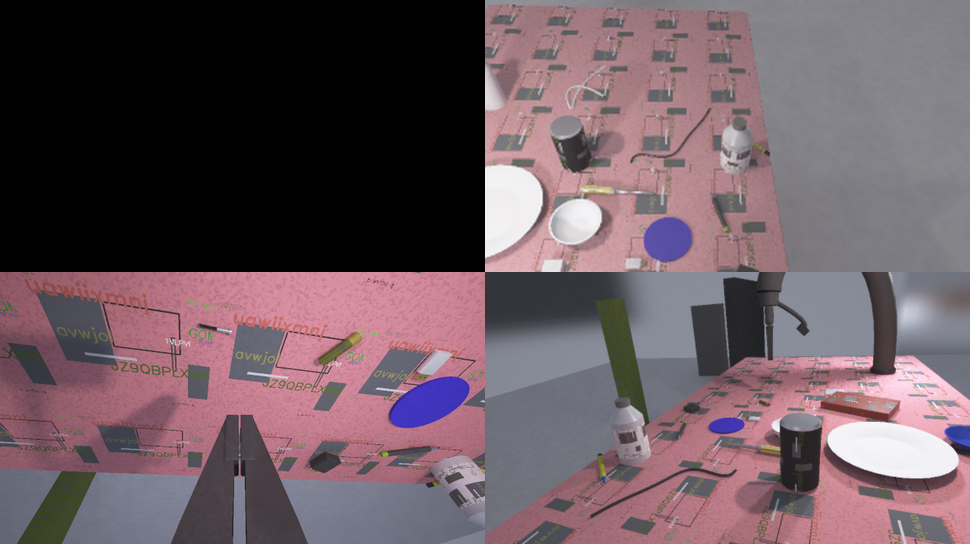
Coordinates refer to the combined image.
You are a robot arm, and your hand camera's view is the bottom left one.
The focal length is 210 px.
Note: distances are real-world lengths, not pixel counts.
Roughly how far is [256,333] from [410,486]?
2747 mm

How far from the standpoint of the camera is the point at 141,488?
1.856m

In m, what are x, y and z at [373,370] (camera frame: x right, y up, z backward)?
(0.157, 0.045, -0.250)

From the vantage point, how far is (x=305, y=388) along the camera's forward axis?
0.868 ft

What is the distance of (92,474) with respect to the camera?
1500 millimetres

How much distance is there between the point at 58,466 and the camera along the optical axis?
1.166 ft

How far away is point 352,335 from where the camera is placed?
0.693 ft

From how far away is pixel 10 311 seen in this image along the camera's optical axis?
18.3 cm

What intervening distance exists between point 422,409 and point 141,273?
379 mm

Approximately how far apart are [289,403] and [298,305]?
12.6 cm

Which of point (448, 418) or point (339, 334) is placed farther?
point (448, 418)

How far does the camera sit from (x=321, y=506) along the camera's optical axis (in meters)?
2.412

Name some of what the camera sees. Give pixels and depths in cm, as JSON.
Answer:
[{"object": "bolt", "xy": [217, 329], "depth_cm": 19.9}, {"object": "bottle", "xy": [463, 485], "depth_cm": 37.9}, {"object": "pen", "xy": [408, 451], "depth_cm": 37.0}, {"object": "plug", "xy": [432, 364], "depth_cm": 24.0}, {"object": "battery", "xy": [340, 348], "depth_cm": 21.7}, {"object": "coaster", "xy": [428, 402], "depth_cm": 28.9}]

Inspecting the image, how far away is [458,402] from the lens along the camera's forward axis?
29.2 cm

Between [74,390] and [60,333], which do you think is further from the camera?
[74,390]

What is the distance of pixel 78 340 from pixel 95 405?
91 mm

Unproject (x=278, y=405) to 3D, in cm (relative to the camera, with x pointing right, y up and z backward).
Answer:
(4.8, 0.4, -28.3)

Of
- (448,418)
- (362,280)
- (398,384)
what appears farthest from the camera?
(448,418)
